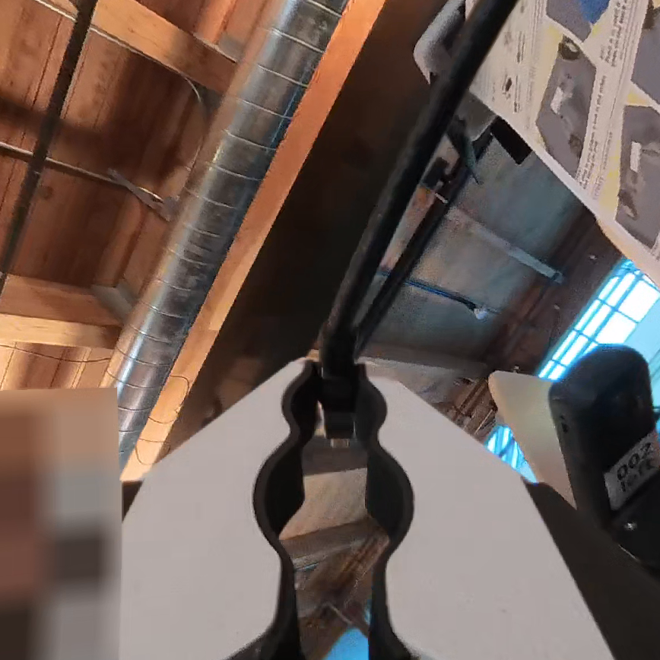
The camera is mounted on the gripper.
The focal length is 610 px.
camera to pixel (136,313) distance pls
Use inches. ~101.6 in
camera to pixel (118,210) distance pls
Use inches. ~119.6 in
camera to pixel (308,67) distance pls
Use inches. ~90.8 in
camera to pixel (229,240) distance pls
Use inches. ~97.6 in
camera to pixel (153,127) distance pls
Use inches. ~115.6 in
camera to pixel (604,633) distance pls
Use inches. ~2.6 in
